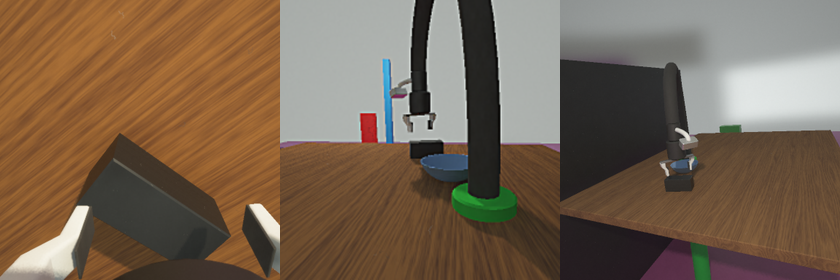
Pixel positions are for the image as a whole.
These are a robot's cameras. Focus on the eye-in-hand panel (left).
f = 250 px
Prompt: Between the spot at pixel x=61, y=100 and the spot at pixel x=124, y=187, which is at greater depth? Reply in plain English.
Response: The spot at pixel x=61, y=100 lies farther out.

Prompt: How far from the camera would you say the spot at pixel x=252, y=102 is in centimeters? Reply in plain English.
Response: The spot at pixel x=252, y=102 sits about 17.7 centimeters away.

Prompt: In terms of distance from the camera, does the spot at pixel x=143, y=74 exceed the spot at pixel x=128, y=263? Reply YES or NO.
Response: NO

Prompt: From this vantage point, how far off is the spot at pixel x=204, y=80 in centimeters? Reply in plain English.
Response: Approximately 17.2 centimeters.

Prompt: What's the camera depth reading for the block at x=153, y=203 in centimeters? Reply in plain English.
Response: Somewhere near 15.4 centimeters.

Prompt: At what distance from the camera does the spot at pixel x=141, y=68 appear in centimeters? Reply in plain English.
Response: I'd say 17.0 centimeters.

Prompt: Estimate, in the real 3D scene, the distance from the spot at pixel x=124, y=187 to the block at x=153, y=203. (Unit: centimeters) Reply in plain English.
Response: They're about 2.1 centimeters apart.

